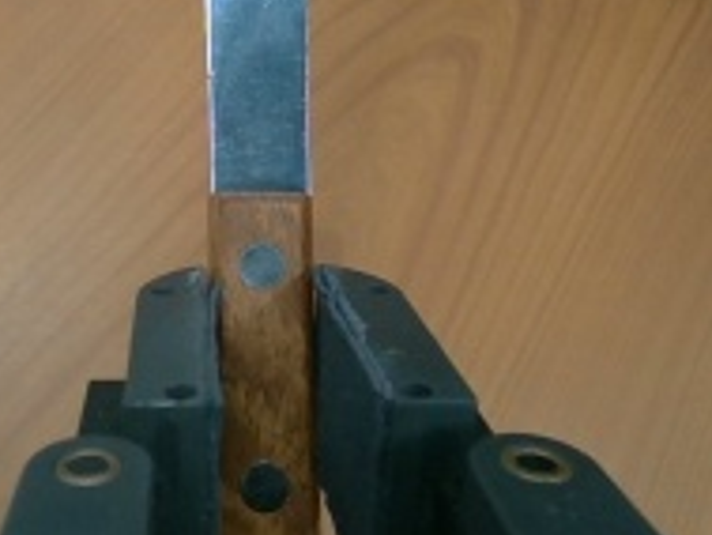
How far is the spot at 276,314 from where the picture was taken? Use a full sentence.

Along the camera's viewing axis, the spot at 276,314 is 9.3 cm out.

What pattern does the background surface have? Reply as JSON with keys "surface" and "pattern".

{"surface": "brown background surface", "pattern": "wood grain"}

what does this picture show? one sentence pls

A dark two-jaw gripper holds a flat-bladed, wooden-handled tool over a wood-grain surface.

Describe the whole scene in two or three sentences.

Two dark gripper jaws are closed around the wooden handle of a tool with a flat metal blade, which points toward the top of the frame. The handle has two round rivets. Behind it is a brown wood-grain surface with nothing else on it.

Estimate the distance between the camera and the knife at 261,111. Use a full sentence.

Along the camera's viewing axis, the knife at 261,111 is 9.8 cm out.

